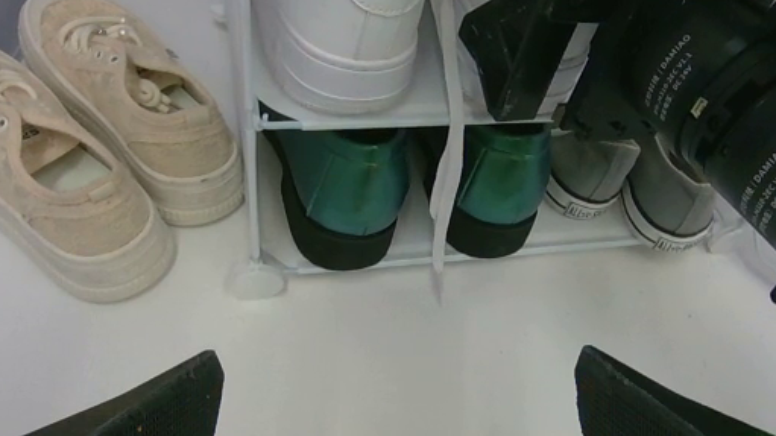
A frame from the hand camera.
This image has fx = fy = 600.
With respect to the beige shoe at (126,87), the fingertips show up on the right side of the frame.
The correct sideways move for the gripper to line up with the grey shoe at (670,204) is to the right.
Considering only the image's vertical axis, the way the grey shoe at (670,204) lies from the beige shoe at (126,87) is down.
